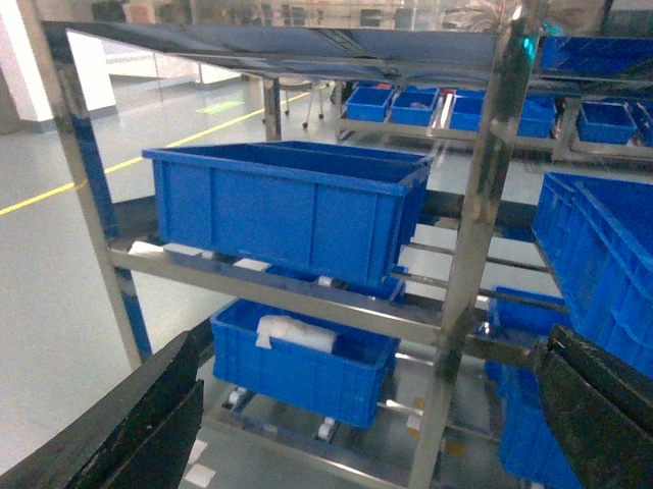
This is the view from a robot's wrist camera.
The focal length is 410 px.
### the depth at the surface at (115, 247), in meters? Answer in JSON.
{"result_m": 0.772}

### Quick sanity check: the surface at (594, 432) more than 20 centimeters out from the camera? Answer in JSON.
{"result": false}

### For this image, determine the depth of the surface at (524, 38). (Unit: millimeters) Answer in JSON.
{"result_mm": 397}

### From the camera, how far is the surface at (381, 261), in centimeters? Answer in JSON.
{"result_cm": 65.1}

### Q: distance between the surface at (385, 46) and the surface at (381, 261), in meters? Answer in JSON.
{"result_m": 0.310}

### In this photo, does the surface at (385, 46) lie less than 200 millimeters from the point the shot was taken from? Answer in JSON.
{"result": false}

